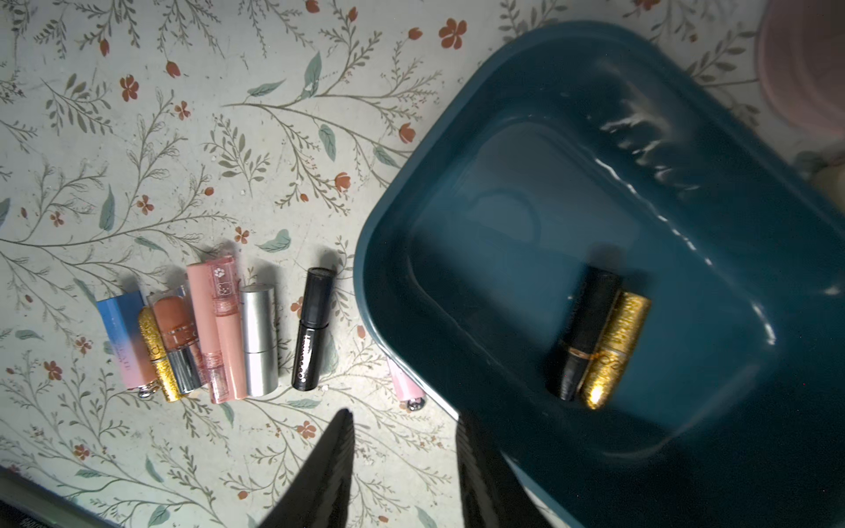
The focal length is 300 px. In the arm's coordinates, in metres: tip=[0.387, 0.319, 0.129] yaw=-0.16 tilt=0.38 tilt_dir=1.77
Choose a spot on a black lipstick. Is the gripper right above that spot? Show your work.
Black lipstick: at (313, 329)
Where the gripper would land: (432, 331)
Gap right in the image ≈ -0.084 m
Gap up in the image ≈ -0.007 m
Image right, in the arm's axes = (cos(yaw), sin(yaw)) = (cos(-0.16), sin(-0.16)) = (0.987, -0.159)
Image up, in the arm's axes = (-sin(yaw), cos(yaw)) = (0.159, 0.987)
Move = gap right × image right + gap up × image up = -0.084 × (0.987, -0.159) + (-0.007) × (0.159, 0.987) = (-0.084, 0.006) m
Target = tip + move = (0.387, 0.319) + (-0.084, 0.006) = (0.303, 0.325) m
Distance to move = √((-0.084)² + 0.006²) = 0.084 m
Lined up (within 0.02 m)? 0.084 ≥ 0.02, so no
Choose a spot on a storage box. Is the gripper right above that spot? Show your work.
Storage box: at (502, 114)
Where the gripper would land: (432, 331)
Gap right in the image ≈ 0.039 m
Gap up in the image ≈ 0.122 m
Image right, in the arm's axes = (cos(yaw), sin(yaw)) = (cos(-0.16), sin(-0.16)) = (0.987, -0.159)
Image up, in the arm's axes = (-sin(yaw), cos(yaw)) = (0.159, 0.987)
Move = gap right × image right + gap up × image up = 0.039 × (0.987, -0.159) + 0.122 × (0.159, 0.987) = (0.058, 0.114) m
Target = tip + move = (0.387, 0.319) + (0.058, 0.114) = (0.445, 0.433) m
Distance to move = √(0.058² + 0.114²) = 0.128 m
Lined up (within 0.02 m)? 0.128 ≥ 0.02, so no
